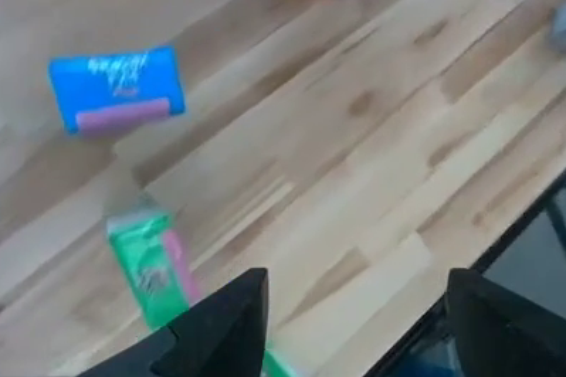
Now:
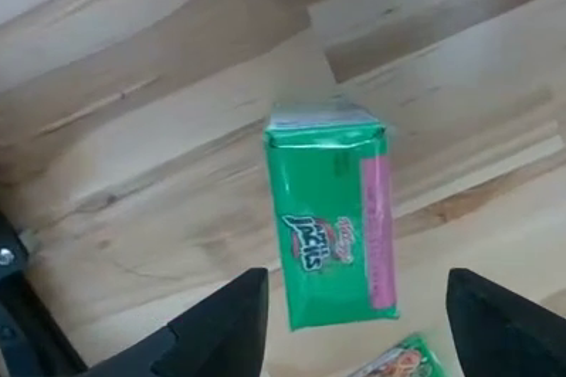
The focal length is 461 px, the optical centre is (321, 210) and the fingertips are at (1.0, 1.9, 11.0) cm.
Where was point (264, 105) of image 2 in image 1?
[98, 212]
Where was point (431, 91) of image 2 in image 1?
[204, 176]
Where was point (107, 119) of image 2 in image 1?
out of view
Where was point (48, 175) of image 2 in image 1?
out of view
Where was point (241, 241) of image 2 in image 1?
[110, 305]
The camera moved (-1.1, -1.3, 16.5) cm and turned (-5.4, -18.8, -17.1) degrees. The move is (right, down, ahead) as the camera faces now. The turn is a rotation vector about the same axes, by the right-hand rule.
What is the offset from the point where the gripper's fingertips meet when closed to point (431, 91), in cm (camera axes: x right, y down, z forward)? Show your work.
In image 1: (204, 176)
Lens distortion: small
With the camera's turn undone = (204, 176) rotated by (5.4, 18.8, 17.1) degrees = (377, 123)
Shift in x = 377 − 431 = -54 px
Pixels from centre = 377 − 321 = 56 px
Depth = (focal length × move right − pixels from centre × move ahead) ÷ shift = (461 × (-1.1) − 56 × 16.5) ÷ (-54) = (-507.1 − 924) ÷ (-54) = -1431.1 ÷ (-54) = 26.5 cm
Right of the camera = (x − centre x) × depth ÷ focal length = (431 − 321) × 26.5 ÷ 461 = 6.3 cm
Down from the camera = (y − centre y) × depth ÷ focal length = (91 − 210) × 26.5 ÷ 461 = -6.8 cm
Offset = (right, down, depth) − fingertips = (6.3, -6.8, 26.5) − (1.0, 1.9, 11.0) = (5.3, -8.7, 15.5) cm
Between the fingers? no
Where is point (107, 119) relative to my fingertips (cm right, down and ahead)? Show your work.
In image 1: out of view, so can't triangulate
Depth by eye ≈ 25.5 cm
Right of the camera ≈ -12.0 cm
Down from the camera ≈ -5.1 cm
Offset = (right, down, depth) − fingertips = (-12.0, -5.1, 25.5) − (1.0, 1.9, 11.0) = (-13.0, -7.0, 14.5) cm
Between the fingers? no
